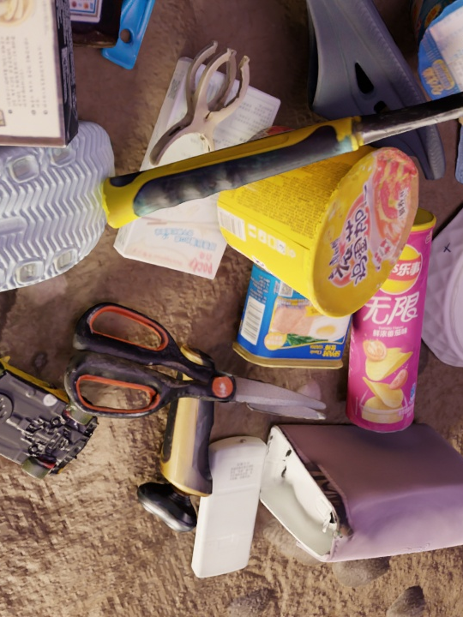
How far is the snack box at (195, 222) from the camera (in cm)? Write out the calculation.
Edges: (236, 78), (167, 269)
Real size across the view ≈ 16.0 cm
Size in the image = √((236 − 167)² + (269 − 78)²) = 203 px
Focal length ≈ 790 px
Distance from the camera = focal length × real size / size in the image = 790 × 16.0 / 203 = 62.3 cm
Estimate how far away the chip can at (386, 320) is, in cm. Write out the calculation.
Edges: (420, 209), (394, 431)
Real size across the view ≈ 21.2 cm
Size in the image = √((420 − 394)² + (431 − 209)²) = 224 px
Distance from the camera = focal length × real size / size in the image = 790 × 21.2 / 224 = 74.8 cm
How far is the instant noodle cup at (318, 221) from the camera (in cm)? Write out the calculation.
Edges: (216, 208), (418, 208)
Real size across the view ≈ 15.9 cm
Size in the image = 418 − 216 = 202 px
Distance from the camera = focal length × real size / size in the image = 790 × 15.9 / 202 = 62.2 cm
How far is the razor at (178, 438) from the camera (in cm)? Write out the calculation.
Edges: (211, 359), (163, 522)
Real size across the view ≈ 15.0 cm
Size in the image = √((211 − 163)² + (522 − 359)²) = 170 px
Distance from the camera = focal length × real size / size in the image = 790 × 15.0 / 170 = 69.7 cm
